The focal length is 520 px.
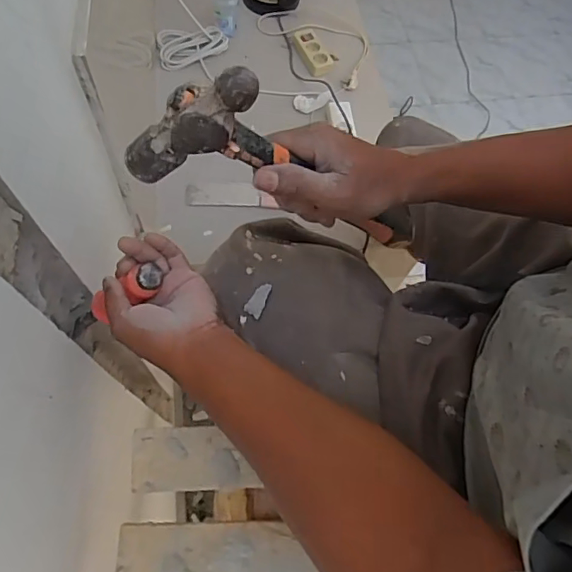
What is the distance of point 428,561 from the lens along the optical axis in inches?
12.88

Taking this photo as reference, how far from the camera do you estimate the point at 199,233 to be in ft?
3.582

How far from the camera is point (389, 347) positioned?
49.7cm

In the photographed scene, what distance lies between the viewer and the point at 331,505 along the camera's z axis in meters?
0.361

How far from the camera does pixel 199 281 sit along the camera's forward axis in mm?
500

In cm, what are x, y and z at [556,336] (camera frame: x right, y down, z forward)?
(15.2, 2.2, 31.2)

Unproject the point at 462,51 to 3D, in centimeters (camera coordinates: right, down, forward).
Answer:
(86.4, -114.9, 234.3)

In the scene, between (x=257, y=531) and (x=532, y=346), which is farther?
(x=257, y=531)

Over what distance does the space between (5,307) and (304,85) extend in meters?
1.066

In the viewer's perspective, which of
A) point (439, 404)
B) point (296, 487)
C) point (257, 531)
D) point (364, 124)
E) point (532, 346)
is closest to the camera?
point (532, 346)

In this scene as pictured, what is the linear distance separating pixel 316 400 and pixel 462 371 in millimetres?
131

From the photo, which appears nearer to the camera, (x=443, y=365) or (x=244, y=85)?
(x=244, y=85)

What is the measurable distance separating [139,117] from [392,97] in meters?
1.423

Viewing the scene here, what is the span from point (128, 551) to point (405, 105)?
2.151 metres

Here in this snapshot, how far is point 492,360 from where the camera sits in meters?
0.386

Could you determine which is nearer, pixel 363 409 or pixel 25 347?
pixel 25 347

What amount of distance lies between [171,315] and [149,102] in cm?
92.1

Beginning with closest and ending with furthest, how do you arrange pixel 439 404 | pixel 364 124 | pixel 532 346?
1. pixel 532 346
2. pixel 439 404
3. pixel 364 124

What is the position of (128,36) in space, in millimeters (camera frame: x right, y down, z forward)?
(-406, -646, 1212)

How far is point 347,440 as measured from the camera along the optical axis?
39.1 centimetres

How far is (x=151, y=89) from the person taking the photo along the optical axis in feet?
4.019

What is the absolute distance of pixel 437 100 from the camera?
2.252m

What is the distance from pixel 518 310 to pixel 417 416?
0.124 metres
